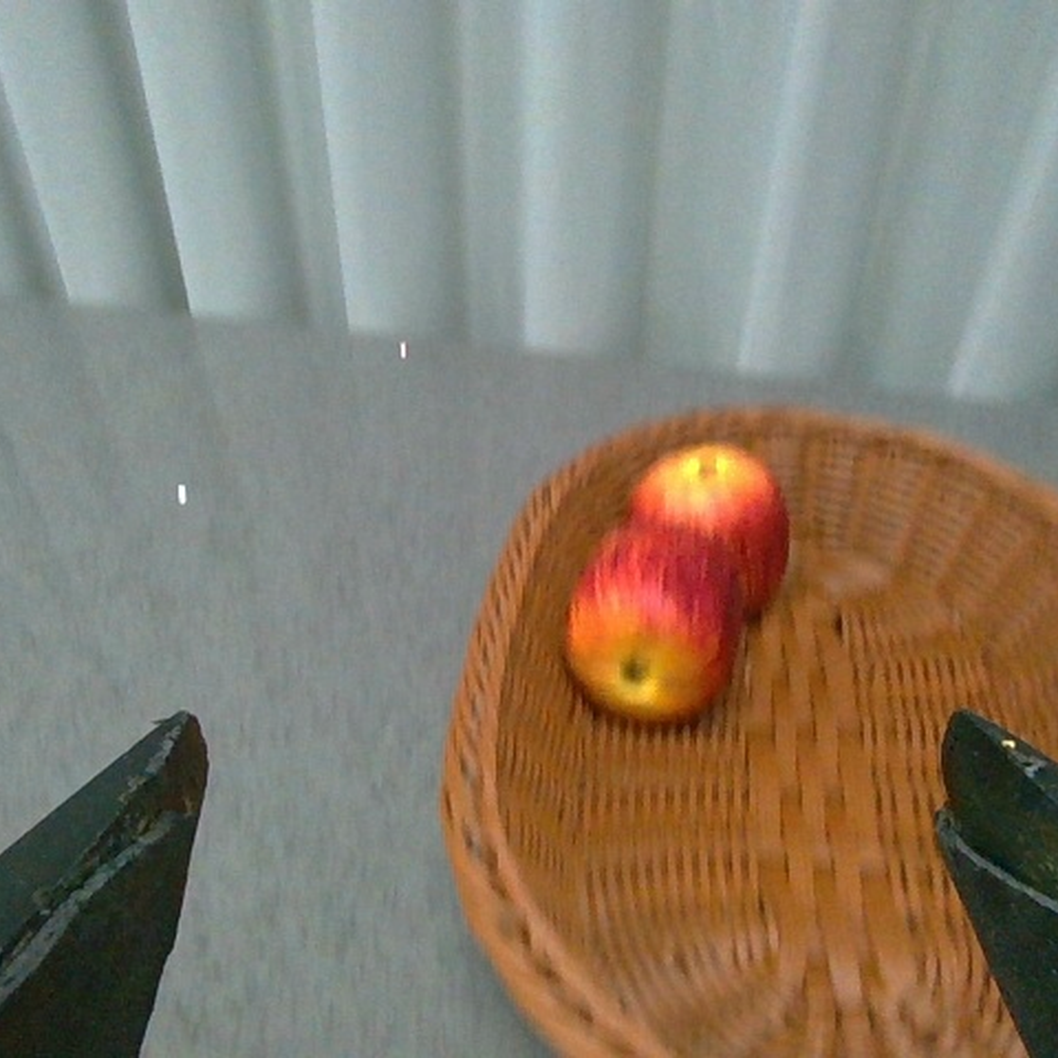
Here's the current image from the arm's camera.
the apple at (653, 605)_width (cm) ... 6.0
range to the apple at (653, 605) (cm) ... 30.2
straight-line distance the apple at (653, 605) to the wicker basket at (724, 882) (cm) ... 9.2
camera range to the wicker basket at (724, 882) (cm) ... 28.0
